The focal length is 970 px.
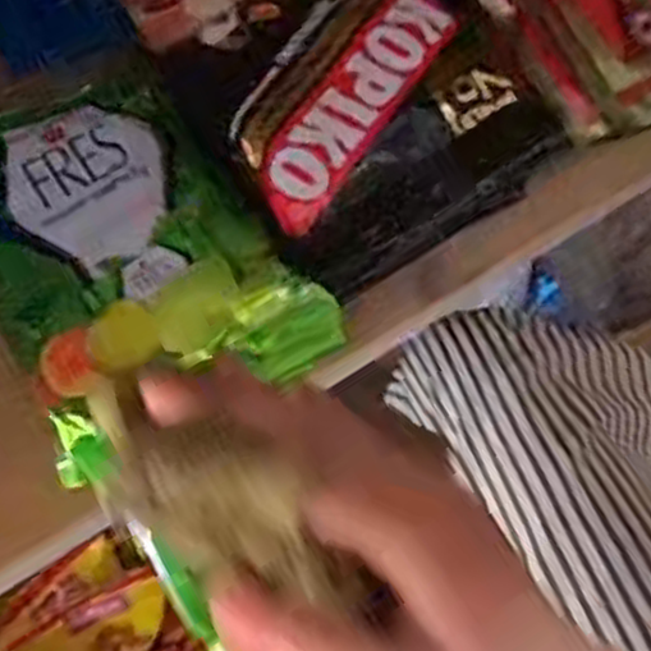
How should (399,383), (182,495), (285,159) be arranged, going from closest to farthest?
(182,495), (285,159), (399,383)

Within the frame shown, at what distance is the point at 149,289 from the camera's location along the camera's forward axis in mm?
451

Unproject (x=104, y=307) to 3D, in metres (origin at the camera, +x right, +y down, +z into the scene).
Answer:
(-0.103, -0.008, 0.452)

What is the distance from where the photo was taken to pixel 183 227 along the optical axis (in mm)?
467

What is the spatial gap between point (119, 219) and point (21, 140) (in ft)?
0.257

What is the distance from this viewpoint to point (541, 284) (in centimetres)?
80.4

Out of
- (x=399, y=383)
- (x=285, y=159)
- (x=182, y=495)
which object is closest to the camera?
(x=182, y=495)

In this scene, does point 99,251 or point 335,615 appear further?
point 99,251

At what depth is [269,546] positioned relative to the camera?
250mm

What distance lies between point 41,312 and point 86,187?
0.226ft

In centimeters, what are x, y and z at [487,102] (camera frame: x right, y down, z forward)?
(7.8, -10.6, 46.0)

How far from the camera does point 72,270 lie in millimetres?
462

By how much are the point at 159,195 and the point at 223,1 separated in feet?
0.336

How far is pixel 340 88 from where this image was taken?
452 millimetres

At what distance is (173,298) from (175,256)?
0.021m

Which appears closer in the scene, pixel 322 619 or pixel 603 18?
pixel 322 619

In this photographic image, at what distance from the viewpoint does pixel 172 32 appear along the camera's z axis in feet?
1.580

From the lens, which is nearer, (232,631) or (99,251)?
(232,631)

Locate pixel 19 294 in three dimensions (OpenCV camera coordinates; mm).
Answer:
(-145, -15, 461)

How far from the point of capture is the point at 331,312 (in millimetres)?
466

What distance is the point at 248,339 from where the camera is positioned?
0.457m

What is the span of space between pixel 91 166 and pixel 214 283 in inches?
3.66

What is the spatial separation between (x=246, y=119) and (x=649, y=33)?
19.5 centimetres
